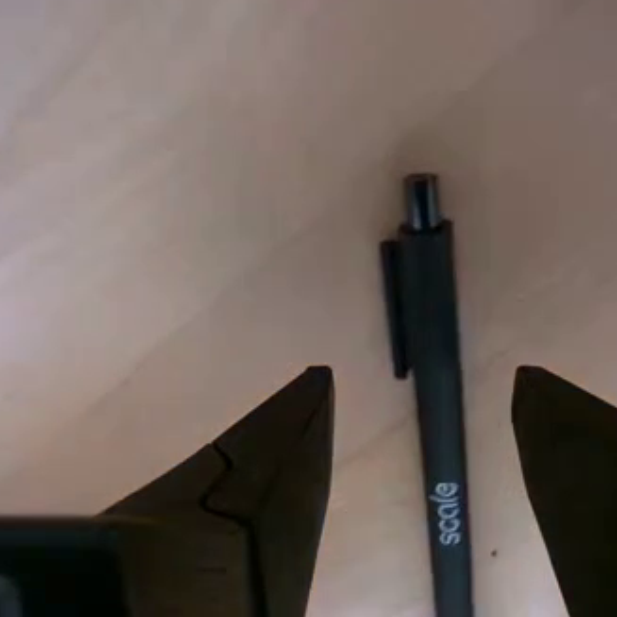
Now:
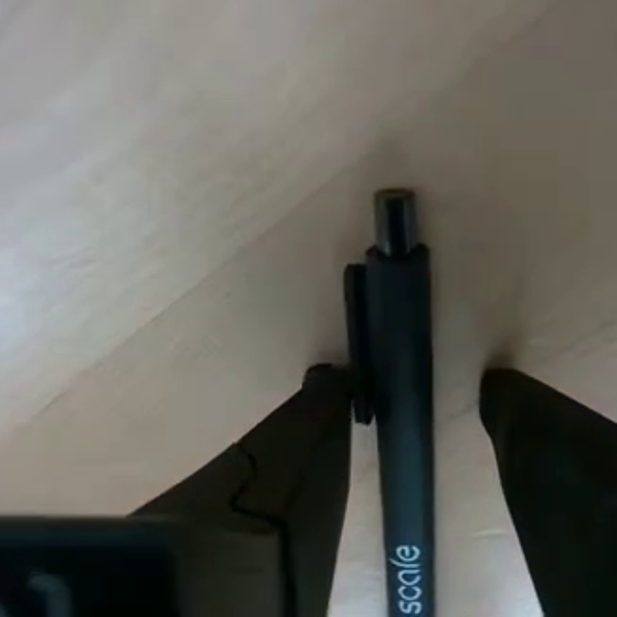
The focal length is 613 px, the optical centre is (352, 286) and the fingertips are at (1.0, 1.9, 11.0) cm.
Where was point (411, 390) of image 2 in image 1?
[442, 349]
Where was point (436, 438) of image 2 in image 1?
[465, 391]
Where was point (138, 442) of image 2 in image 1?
[197, 412]
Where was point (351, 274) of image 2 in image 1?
[386, 249]
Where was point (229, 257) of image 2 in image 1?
[277, 244]
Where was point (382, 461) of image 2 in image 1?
[419, 409]
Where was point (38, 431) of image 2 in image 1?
[105, 410]
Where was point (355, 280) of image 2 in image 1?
[390, 253]
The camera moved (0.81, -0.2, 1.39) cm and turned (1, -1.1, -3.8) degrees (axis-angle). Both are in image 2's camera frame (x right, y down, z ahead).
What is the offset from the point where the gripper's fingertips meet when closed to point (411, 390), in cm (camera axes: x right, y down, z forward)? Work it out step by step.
In image 1: (442, 349)
Lens distortion: small
Without the rotation = (442, 349) rotated by (-1, 1.1, 3.8) degrees = (449, 366)
Parallax in x = 449 − 411 = 38 px
Pixels from centre = 449 − 352 = 97 px
Depth = (focal length × move right − pixels from centre × move ahead) / parallax = (613 × 0.81 − 97 × 1.39) / 38 = (496.53 − 134.83) / 38 = 361.7 / 38 = 9.5 cm
Right of the camera = (x − centre x) × depth / focal length = (411 − 352) × 9.5 / 613 = 0.9 cm
Down from the camera = (y − centre y) × depth / focal length = (390 − 286) × 9.5 / 613 = 1.6 cm
Offset = (right, down, depth) − fingertips = (0.9, 1.6, 9.5) − (1.0, 1.9, 11.0) = (-0.1, -0.3, -1.5) cm
Between the fingers? yes
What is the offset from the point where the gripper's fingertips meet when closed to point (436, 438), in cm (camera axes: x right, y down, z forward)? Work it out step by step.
In image 1: (465, 391)
Lens distortion: small
Without the rotation = (465, 391) rotated by (-1, 1.1, 3.8) degrees = (470, 410)
Parallax in x = 470 − 436 = 34 px
Pixels from centre = 470 − 352 = 118 px
Depth = (focal length × move right − pixels from centre × move ahead) / parallax = (613 × 0.81 − 118 × 1.39) / 34 = (496.53 − 164.02) / 34 = 332.51 / 34 = 9.8 cm
Right of the camera = (x − centre x) × depth / focal length = (436 − 352) × 9.8 / 613 = 1.3 cm
Down from the camera = (y − centre y) × depth / focal length = (438 − 286) × 9.8 / 613 = 2.4 cm
Offset = (right, down, depth) − fingertips = (1.3, 2.4, 9.8) − (1.0, 1.9, 11.0) = (0.3, 0.5, -1.2) cm
Between the fingers? yes
